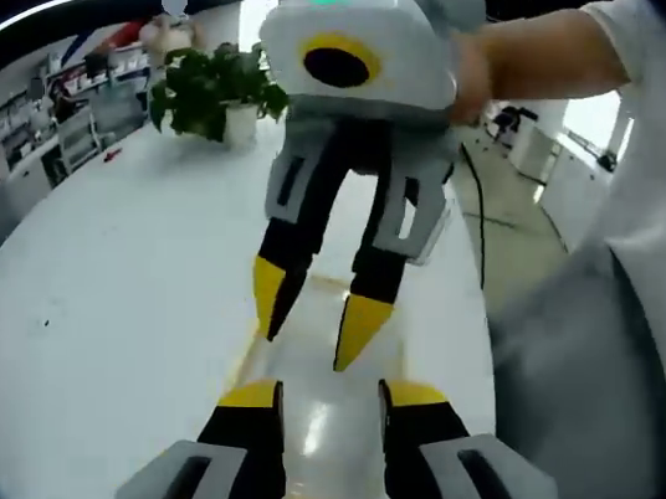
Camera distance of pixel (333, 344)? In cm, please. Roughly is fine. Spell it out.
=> twenty-five centimetres
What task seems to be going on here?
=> A person seems to be holding a gripper device over a shallow tray on a table.
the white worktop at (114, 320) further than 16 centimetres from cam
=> yes
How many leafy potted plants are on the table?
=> There is one leafy potted plant on the table.
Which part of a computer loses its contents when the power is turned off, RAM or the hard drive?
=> RAM loses its contents when the power is turned off.
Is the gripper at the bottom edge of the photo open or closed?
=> It is open.
